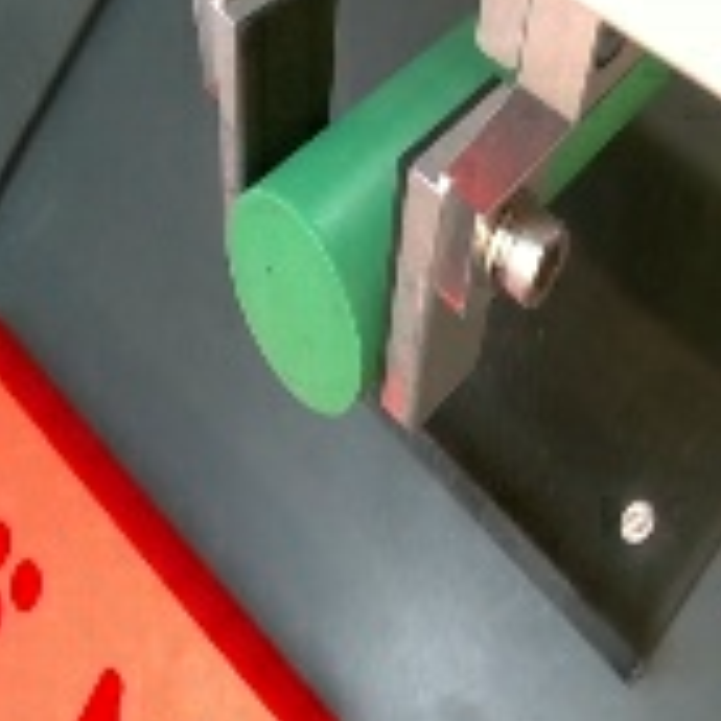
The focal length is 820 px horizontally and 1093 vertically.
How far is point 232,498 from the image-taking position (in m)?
0.334

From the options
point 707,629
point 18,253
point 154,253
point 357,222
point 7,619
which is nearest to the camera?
point 357,222

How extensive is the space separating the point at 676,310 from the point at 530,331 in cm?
4.8

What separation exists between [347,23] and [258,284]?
225 millimetres

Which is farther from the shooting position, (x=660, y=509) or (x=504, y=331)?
(x=504, y=331)

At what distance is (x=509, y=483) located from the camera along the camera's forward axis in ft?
0.962

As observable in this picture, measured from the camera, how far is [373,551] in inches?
12.27

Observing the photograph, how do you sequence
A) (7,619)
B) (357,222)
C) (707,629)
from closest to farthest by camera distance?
(357,222), (707,629), (7,619)

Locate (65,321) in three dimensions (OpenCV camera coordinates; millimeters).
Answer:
(-139, -14, 378)

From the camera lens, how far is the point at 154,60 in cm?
38.8

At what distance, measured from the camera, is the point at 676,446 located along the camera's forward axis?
279 mm

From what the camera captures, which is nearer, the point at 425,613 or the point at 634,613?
the point at 634,613

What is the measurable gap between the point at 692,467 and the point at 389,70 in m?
0.167

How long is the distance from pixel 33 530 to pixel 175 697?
7.9cm

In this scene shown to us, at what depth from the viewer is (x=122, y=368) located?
36.3cm

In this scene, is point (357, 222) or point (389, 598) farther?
point (389, 598)

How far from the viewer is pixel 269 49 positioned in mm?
144

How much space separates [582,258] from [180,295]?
0.169 metres

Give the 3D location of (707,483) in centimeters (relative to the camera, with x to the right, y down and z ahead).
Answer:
(11.3, 3.1, 27.4)

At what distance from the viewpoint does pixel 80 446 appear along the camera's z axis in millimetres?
335

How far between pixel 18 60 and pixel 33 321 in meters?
0.094

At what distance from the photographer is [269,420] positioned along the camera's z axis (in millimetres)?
335

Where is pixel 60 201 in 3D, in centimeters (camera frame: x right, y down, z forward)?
(-14.6, -5.8, 39.1)
